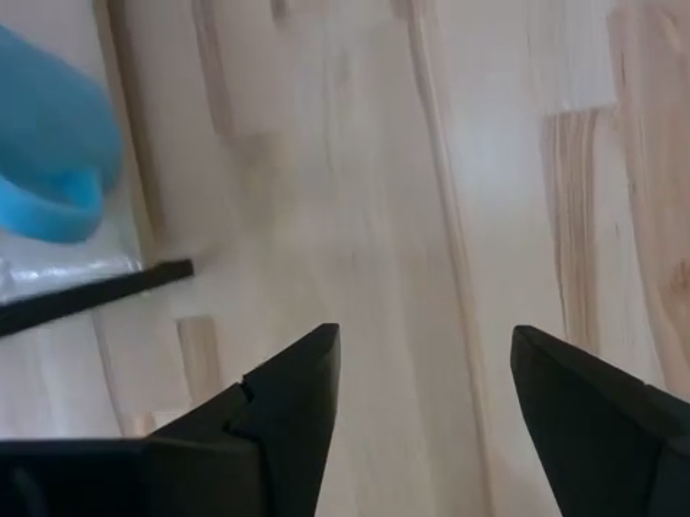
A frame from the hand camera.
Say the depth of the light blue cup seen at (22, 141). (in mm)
Approximately 156 millimetres.
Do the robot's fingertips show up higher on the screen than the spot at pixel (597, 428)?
Yes.
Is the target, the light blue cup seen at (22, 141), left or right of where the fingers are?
Left.
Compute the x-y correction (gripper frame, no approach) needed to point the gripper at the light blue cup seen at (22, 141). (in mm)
Left 133 millimetres / up 41 millimetres.
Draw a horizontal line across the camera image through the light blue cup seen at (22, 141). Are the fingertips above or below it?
Below.
